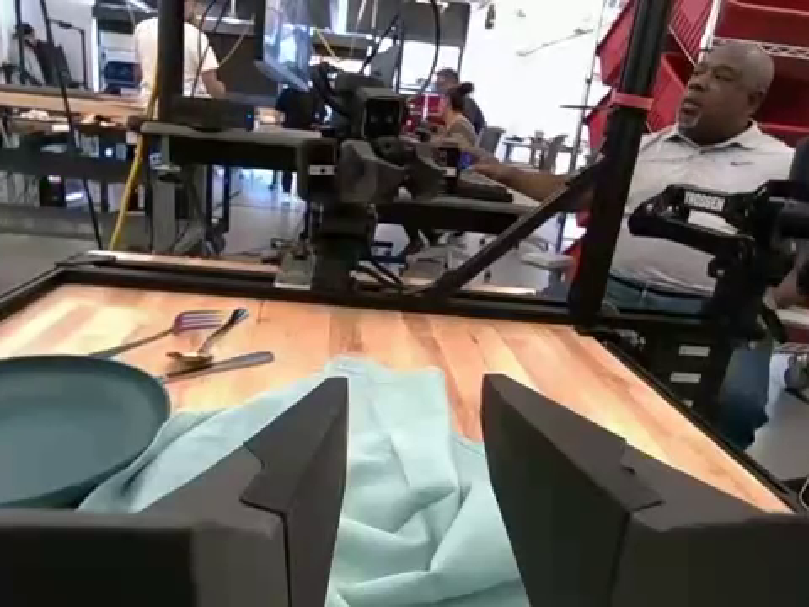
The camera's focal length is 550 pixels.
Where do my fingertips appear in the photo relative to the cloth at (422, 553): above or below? above
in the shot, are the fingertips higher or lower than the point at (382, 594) higher
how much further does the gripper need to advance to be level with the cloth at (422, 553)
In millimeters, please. 159 millimeters
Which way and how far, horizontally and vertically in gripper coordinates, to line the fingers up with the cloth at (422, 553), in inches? 0.8 inches right, 7.6 inches down
